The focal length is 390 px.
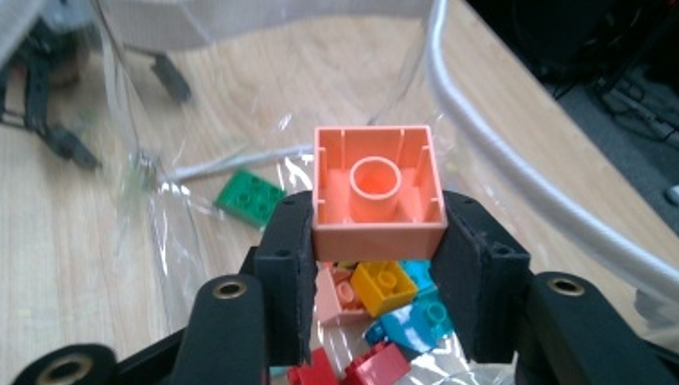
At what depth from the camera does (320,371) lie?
22.3 centimetres

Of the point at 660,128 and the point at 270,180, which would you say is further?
the point at 660,128

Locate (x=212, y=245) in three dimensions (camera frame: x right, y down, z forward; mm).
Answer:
(-92, 39, 285)

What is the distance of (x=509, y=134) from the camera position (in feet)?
1.36

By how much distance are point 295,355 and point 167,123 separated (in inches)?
12.36

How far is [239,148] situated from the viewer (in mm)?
338

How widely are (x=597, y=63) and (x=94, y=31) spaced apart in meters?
1.85

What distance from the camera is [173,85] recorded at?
0.34 meters

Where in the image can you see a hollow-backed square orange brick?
(374, 193)

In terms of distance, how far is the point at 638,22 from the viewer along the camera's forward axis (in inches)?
61.57

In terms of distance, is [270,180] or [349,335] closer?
[349,335]

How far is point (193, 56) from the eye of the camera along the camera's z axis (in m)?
0.39

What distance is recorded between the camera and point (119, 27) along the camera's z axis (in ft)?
0.56

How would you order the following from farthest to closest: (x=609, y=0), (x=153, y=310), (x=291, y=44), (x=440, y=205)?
(x=609, y=0)
(x=291, y=44)
(x=153, y=310)
(x=440, y=205)

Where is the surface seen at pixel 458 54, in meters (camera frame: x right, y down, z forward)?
(0.146, -0.168, 0.478)

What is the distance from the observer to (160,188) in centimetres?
30.2

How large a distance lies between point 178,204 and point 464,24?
1.421ft

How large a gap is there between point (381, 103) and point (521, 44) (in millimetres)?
1429
